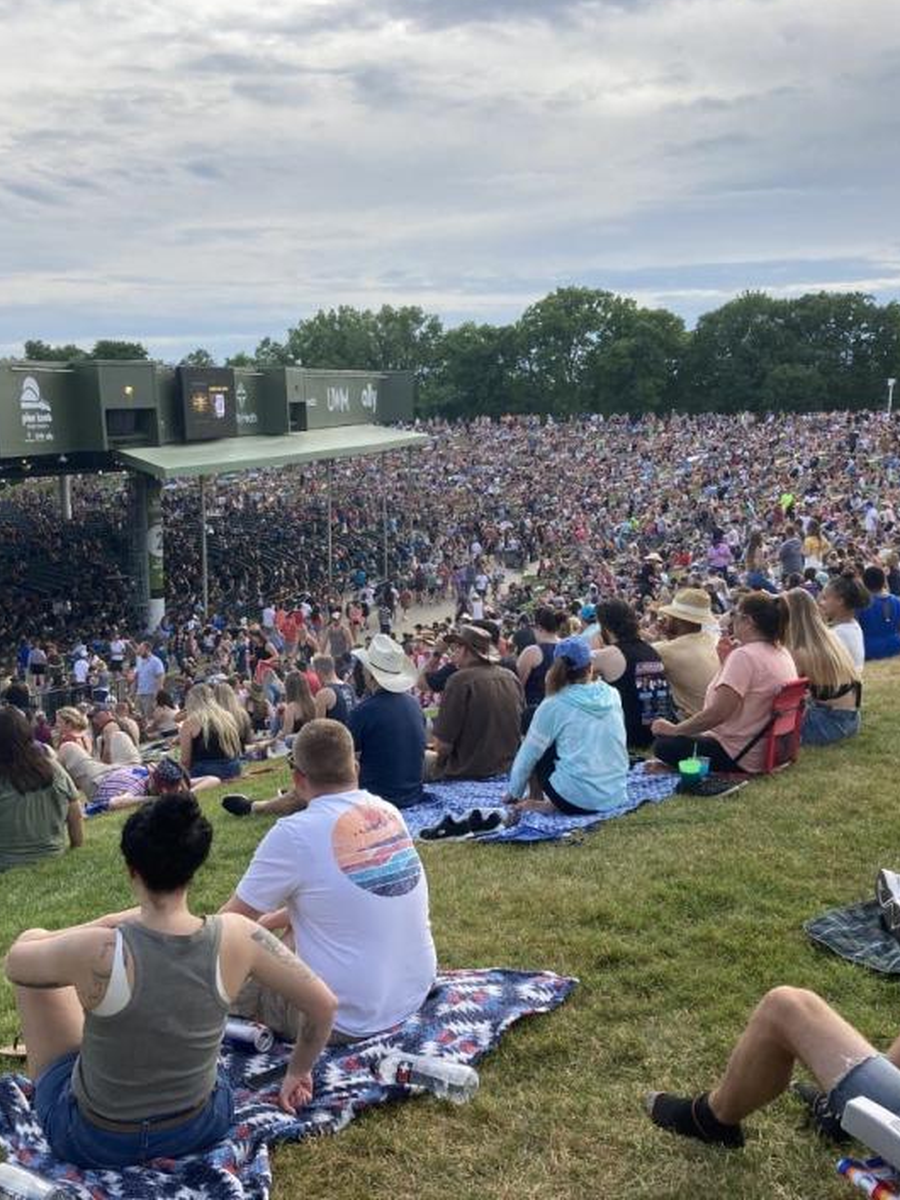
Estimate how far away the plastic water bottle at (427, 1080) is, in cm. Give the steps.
Endpoints: (378, 1062), (478, 1088)
Actual size: about 34.8 cm
Size in the image = sqrt((478 - 378)^2 + (1088 - 1062)^2) = 103 px
Focal length: about 1160 px
Depth = focal length * actual size / size in the image = 1160 * 34.8 / 103 = 391.9 cm
